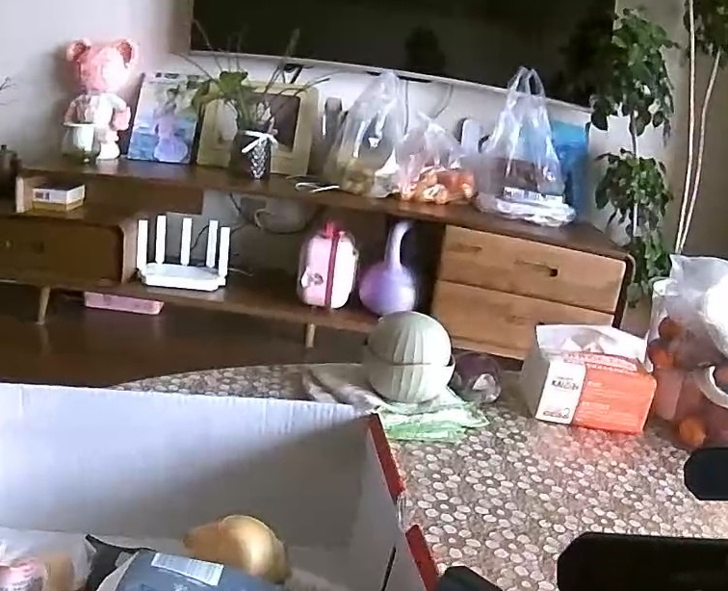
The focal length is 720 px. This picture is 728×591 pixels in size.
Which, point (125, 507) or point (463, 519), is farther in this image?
point (463, 519)

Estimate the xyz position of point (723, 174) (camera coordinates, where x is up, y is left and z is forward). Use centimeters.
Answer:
(37.8, -106.7, 191.7)

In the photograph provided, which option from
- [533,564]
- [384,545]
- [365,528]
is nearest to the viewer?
[384,545]

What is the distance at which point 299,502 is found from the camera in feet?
1.52

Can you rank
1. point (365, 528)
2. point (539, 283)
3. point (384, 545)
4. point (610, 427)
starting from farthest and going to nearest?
point (539, 283), point (610, 427), point (365, 528), point (384, 545)

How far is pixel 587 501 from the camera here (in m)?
0.61

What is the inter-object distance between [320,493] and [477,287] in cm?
146.0

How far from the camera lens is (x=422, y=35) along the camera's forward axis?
1962mm

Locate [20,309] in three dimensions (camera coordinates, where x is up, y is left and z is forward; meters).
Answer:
(-0.025, 1.069, 2.090)

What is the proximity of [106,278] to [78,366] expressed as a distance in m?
0.27

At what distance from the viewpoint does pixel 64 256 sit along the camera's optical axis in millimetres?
1920

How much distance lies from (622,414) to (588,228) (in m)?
1.40

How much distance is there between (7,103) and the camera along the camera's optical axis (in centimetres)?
210.3

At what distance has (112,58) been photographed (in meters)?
2.00

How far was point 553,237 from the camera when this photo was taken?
1883mm

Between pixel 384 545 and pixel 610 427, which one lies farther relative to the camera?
pixel 610 427

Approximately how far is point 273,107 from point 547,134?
2.595 ft

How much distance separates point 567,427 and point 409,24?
1510 mm

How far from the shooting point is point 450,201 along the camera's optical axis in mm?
1972

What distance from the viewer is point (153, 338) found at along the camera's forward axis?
2040 mm

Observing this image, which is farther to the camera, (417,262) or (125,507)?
(417,262)

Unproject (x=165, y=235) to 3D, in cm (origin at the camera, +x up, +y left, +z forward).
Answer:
(18.0, 56.6, 202.7)

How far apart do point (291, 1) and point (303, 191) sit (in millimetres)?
583
